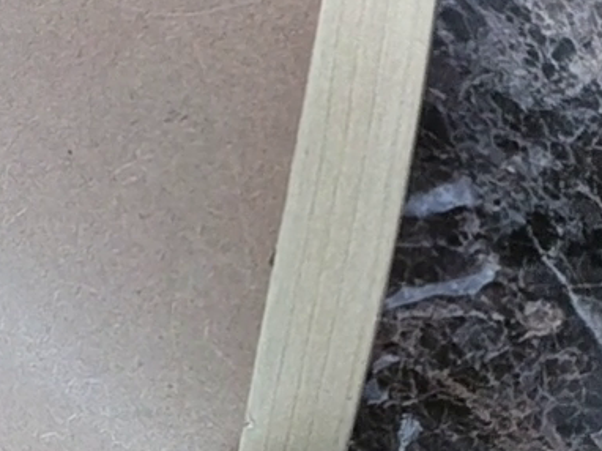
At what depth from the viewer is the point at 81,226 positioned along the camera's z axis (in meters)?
0.113

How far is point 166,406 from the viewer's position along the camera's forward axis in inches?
4.39

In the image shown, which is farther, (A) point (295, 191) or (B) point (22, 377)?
(B) point (22, 377)

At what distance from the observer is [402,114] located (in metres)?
0.081

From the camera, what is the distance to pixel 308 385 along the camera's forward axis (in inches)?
3.32

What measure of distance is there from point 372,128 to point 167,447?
0.082 metres

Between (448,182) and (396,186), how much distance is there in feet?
0.088

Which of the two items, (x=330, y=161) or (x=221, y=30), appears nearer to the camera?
(x=330, y=161)

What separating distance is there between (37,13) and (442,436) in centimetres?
13.6

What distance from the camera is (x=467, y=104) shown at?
10.2 cm

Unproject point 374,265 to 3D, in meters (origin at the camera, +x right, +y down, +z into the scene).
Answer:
(0.011, 0.006, 0.082)

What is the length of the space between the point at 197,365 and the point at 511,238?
6.9 cm

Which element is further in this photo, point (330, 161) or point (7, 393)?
point (7, 393)

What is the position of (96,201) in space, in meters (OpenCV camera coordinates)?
(-0.045, -0.006, 0.113)

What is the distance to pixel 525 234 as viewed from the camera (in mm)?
101

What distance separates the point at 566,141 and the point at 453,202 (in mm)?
27

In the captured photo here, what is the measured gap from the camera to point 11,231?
0.117 m

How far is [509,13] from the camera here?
0.326ft

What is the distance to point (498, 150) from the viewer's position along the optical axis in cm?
10.1

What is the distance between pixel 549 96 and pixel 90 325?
0.109 m

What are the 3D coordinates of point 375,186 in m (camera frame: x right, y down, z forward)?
(0.011, -0.006, 0.082)
